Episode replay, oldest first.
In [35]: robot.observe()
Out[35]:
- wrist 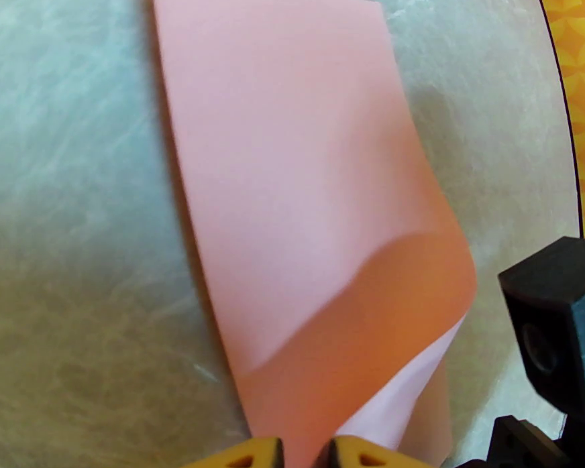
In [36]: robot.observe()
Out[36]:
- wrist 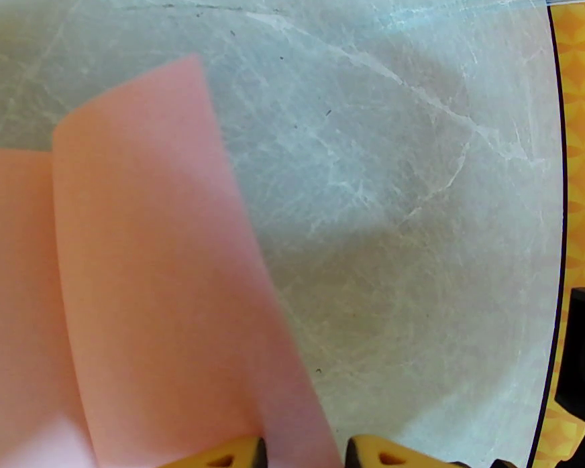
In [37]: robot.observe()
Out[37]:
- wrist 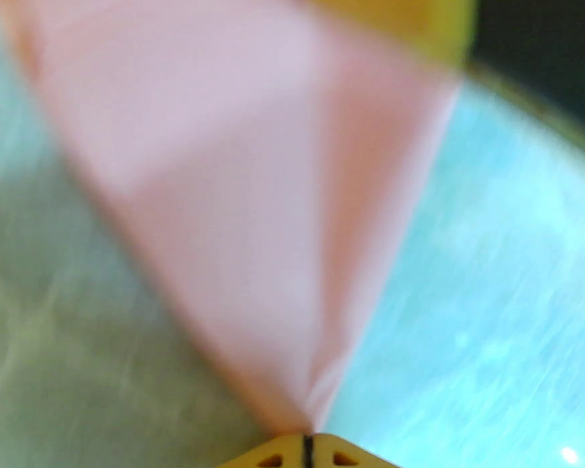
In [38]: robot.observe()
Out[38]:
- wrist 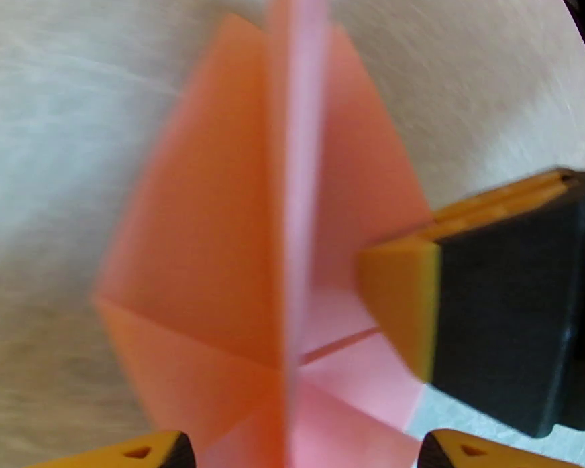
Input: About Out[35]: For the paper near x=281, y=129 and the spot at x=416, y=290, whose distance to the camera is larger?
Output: Given the paper near x=281, y=129 and the spot at x=416, y=290, the farther one from the lens is the spot at x=416, y=290.
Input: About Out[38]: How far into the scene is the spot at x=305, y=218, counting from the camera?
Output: From where the picture was taken, the spot at x=305, y=218 is about 13.4 cm away.
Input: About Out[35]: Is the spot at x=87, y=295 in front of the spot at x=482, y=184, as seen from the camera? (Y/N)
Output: Y.
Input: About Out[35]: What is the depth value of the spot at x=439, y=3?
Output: Measured from the camera, the spot at x=439, y=3 is 18.6 cm away.
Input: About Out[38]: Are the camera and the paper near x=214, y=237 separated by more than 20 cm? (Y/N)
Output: N.
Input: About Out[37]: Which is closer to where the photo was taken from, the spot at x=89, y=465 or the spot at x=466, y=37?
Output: Checking the spot at x=89, y=465 against the spot at x=466, y=37, the one with less depth is the spot at x=466, y=37.
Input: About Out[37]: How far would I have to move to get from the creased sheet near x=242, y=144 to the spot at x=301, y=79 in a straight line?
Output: From the creased sheet near x=242, y=144 to the spot at x=301, y=79 it is 1.5 cm.
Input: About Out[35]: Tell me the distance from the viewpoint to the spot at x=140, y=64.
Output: The z-distance from the camera to the spot at x=140, y=64 is 8.4 cm.
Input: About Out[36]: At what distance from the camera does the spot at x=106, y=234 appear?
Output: Measured from the camera, the spot at x=106, y=234 is 10.1 cm away.
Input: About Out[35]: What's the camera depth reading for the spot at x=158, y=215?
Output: The depth of the spot at x=158, y=215 is 8.8 cm.
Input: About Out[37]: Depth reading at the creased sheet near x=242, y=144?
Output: The creased sheet near x=242, y=144 has a depth from the camera of 7.3 cm.
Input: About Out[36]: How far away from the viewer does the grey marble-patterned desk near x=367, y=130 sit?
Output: The range from the camera to the grey marble-patterned desk near x=367, y=130 is 17.5 cm.
